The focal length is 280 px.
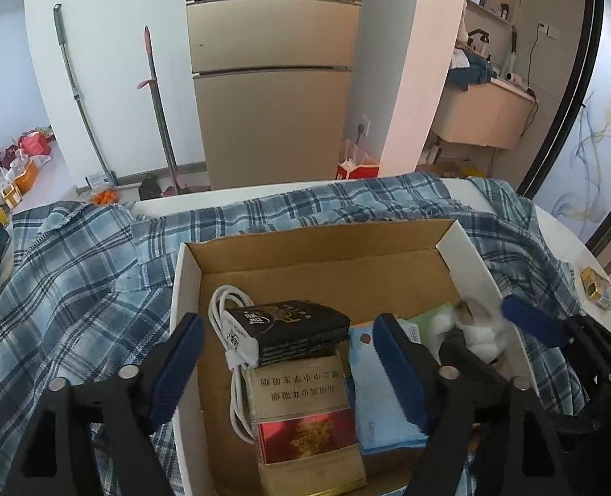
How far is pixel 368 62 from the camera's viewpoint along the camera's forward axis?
108.0cm

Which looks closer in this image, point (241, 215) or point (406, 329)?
point (406, 329)

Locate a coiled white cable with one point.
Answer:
(232, 359)

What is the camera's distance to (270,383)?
135mm

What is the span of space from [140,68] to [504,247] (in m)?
1.469

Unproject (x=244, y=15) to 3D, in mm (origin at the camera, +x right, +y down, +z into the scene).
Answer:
(-162, -664, 558)

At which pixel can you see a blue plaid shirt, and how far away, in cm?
(67,282), 16.6 cm

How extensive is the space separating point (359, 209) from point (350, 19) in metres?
0.762

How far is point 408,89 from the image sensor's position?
948 millimetres

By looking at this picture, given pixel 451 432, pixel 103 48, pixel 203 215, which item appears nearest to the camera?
pixel 451 432

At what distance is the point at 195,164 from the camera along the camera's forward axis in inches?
55.65

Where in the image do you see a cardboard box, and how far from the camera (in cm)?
(406, 251), 25.1 cm

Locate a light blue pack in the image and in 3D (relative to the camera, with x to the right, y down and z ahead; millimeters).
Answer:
(379,407), at (40, 83, 122)

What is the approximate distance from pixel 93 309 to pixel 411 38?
1.190 meters

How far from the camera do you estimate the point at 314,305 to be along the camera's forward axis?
0.582 ft

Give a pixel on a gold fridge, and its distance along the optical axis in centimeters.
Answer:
[276, 77], 74.2 centimeters

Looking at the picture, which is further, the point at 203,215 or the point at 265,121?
the point at 265,121

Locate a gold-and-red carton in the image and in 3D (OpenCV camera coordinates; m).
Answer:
(303,416), at (0.000, 0.091, 0.129)

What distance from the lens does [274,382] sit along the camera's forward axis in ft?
0.446

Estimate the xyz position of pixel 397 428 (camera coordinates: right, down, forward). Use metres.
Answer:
(0.051, 0.097, 0.117)

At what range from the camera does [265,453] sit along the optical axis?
0.365 feet

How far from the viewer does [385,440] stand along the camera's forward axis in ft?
0.378

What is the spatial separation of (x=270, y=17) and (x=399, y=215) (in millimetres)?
729
